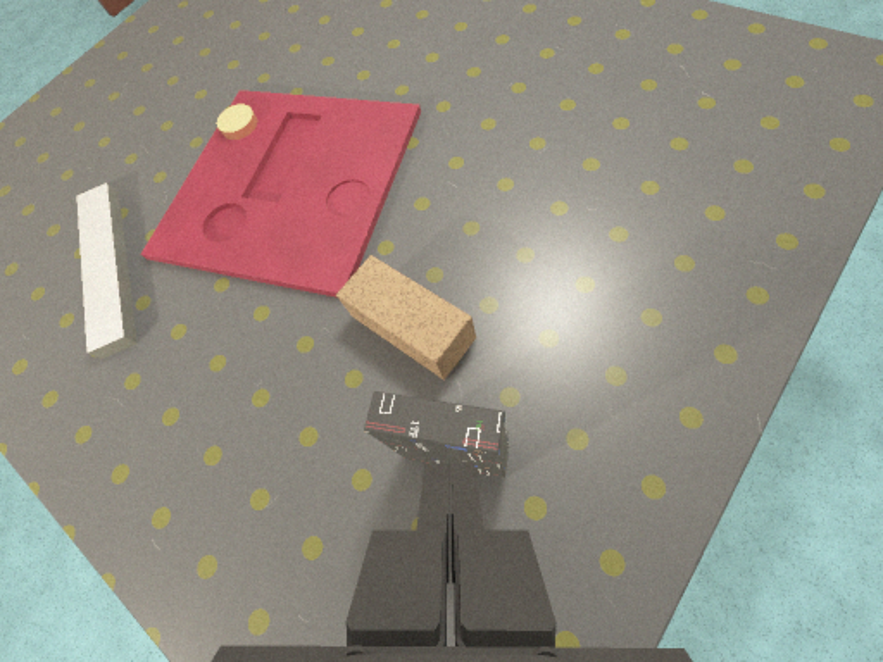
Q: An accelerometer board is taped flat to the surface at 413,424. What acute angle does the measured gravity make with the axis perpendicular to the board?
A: 0°
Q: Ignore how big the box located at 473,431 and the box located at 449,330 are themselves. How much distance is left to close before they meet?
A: 4.1 cm
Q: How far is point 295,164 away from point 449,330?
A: 26.8 cm
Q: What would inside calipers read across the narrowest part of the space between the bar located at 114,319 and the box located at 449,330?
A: 19.8 cm
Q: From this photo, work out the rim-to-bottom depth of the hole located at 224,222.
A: 0.6 cm
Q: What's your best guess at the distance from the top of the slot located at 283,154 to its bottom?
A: 0.8 cm
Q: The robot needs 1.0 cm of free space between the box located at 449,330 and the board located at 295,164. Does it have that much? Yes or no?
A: yes
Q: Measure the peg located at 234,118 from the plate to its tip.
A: 1.0 cm
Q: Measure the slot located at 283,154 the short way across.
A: 4.2 cm
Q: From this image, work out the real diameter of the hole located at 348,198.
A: 4.3 cm
